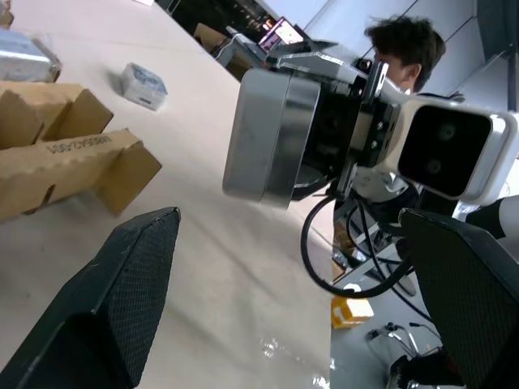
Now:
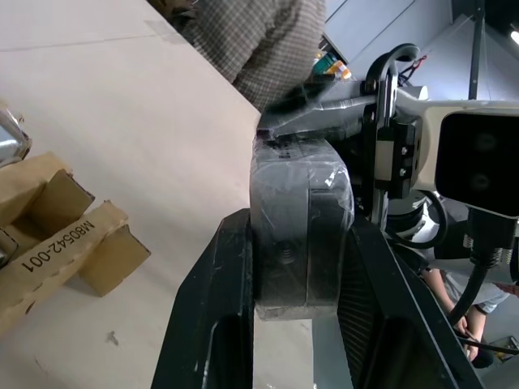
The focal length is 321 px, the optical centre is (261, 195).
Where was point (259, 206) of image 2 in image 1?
moved
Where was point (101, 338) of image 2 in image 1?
hidden
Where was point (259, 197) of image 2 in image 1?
moved
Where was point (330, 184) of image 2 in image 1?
moved
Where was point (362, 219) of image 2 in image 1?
on the gripper
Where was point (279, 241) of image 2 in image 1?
moved
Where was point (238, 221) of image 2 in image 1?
on the gripper
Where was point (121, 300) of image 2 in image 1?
hidden
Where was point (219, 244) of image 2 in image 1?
on the gripper
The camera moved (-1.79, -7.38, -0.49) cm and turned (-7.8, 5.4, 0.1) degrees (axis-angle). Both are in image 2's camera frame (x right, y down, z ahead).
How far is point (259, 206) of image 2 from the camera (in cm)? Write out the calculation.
In image 1: it moved, so can't triangulate
Estimated depth ~ 7.8 cm
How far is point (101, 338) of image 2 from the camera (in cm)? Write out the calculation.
In image 1: hidden, so can't triangulate
Estimated depth ~ 18.0 cm
